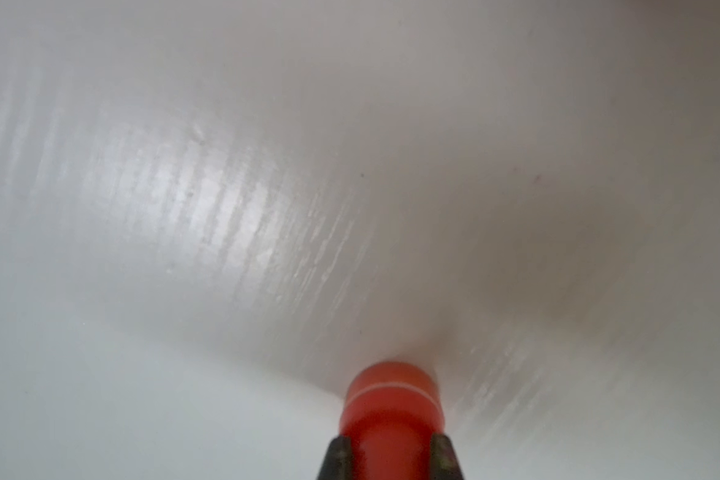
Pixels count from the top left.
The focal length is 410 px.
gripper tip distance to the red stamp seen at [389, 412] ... 0.013 m
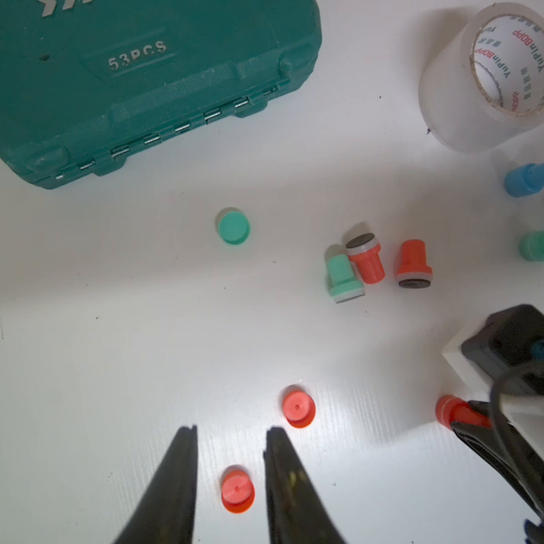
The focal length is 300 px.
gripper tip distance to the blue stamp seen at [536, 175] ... 0.336 m
